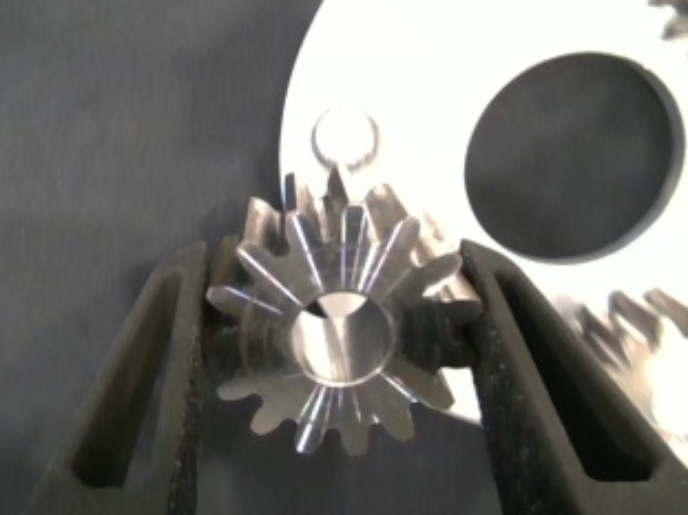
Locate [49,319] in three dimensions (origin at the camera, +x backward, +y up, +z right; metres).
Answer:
(-0.195, -0.017, -0.084)

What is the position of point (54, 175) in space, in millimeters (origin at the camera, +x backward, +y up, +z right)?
(-186, 22, -78)

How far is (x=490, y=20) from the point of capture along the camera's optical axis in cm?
17.1

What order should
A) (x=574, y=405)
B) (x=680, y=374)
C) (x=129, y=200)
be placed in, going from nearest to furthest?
1. (x=574, y=405)
2. (x=680, y=374)
3. (x=129, y=200)

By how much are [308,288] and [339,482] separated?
11.5cm

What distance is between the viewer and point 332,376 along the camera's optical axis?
111 millimetres

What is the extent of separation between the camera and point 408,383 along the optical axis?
0.112 m

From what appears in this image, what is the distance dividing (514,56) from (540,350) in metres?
0.094

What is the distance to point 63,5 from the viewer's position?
0.177m

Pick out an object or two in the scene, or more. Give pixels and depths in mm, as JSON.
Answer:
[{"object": "larger gear", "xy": [326, 321], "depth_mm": 113}]

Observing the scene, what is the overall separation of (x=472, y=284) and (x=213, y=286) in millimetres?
40

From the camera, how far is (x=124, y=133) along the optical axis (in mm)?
184

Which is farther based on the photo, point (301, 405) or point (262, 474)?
point (262, 474)

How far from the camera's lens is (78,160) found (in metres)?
0.185

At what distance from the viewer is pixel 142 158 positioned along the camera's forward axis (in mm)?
185

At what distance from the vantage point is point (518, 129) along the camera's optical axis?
0.592 feet

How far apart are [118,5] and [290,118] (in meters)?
0.052
